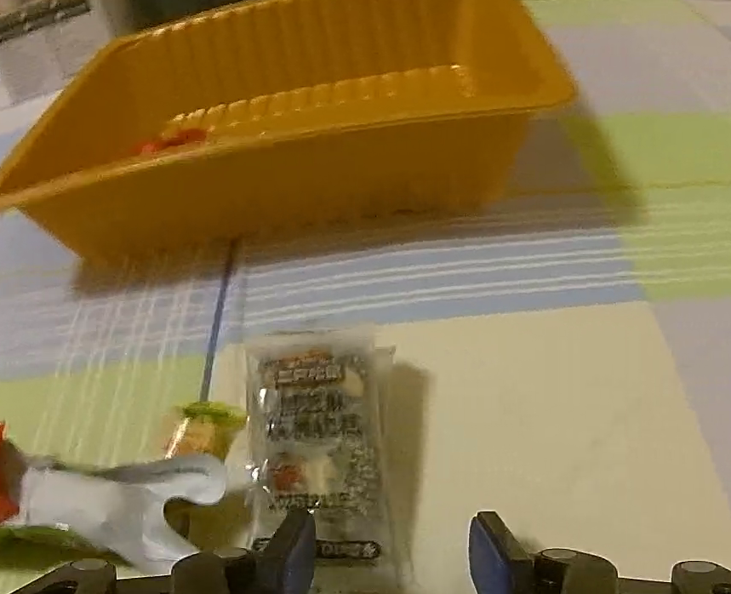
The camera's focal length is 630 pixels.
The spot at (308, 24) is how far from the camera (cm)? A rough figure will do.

around 39 cm

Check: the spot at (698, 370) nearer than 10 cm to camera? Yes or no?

no

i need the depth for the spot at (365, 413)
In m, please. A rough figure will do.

around 0.18 m

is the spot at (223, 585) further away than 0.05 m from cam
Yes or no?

yes

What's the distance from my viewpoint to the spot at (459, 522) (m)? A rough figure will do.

around 0.18 m

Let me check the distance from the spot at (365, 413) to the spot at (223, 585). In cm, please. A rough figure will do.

around 10 cm

